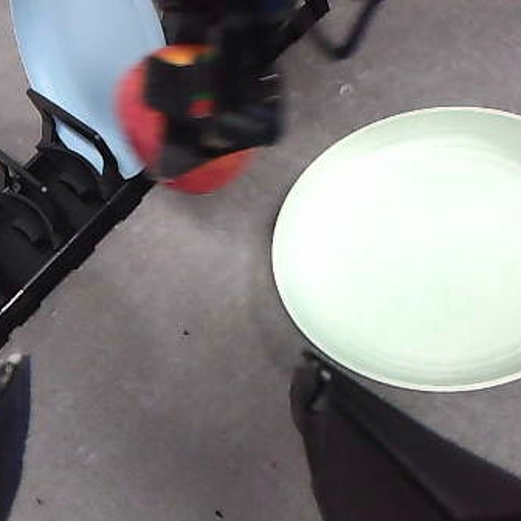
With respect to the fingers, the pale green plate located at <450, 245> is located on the right.
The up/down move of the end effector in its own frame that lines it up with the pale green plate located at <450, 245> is 0.091 m down.
